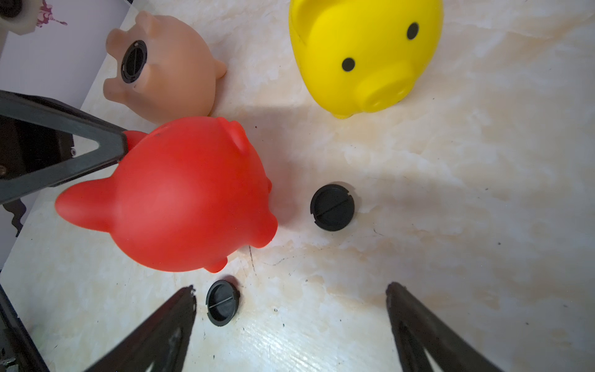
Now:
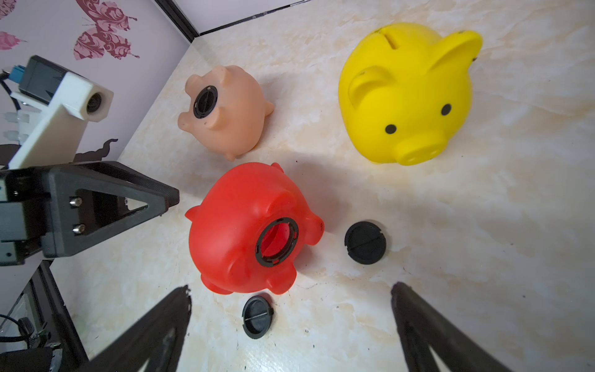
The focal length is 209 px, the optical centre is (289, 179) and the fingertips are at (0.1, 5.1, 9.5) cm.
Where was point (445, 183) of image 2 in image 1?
[415, 131]
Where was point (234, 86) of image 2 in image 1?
[166, 37]
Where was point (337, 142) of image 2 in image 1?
[298, 100]
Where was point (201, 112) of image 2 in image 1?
[131, 75]
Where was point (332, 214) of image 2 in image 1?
[296, 181]
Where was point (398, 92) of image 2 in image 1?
[353, 11]
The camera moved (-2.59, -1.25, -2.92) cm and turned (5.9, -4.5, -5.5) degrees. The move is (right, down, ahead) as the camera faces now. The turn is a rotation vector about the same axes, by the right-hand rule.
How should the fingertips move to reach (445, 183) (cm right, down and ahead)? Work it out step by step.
Match in image 1: (415, 131)
Lens distortion: small, but non-square pixels can throw off triangulation
Depth ≈ 19.6 cm
Right of the camera = (x − centre x) × depth ÷ focal length = (445 − 289) × 19.6 ÷ 209 = 14.6 cm
Down from the camera = (y − centre y) × depth ÷ focal length = (183 − 179) × 19.6 ÷ 209 = 0.4 cm
From the fingertips = (right, down, depth) − fingertips = (14.6, 0.4, 19.6) − (0.1, 5.1, 9.5) = (14.5, -4.7, 10.1) cm
Between the fingers? no
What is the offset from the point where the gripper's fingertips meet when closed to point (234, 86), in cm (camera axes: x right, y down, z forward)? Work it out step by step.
Match in image 1: (166, 37)
Lens distortion: small
With the camera's turn undone = (166, 37) rotated by (-5.9, 4.5, 5.5) degrees = (205, 62)
Shift in x = 205 − 234 = -29 px
Pixels from centre = 205 − 289 = -84 px
Depth = (focal length × move right − pixels from centre × move ahead) ÷ shift = (209 × (-2.59) − (-84) × (-2.92)) ÷ (-29) = (-541.31 − 245.28) ÷ (-29) = -786.59 ÷ (-29) = 27.1 cm
Right of the camera ≈ -7.2 cm
Down from the camera ≈ -11.2 cm
From the fingertips = (right, down, depth) − fingertips = (-7.2, -11.2, 27.1) − (0.1, 5.1, 9.5) = (-7.3, -16.3, 17.6) cm
Between the fingers? no
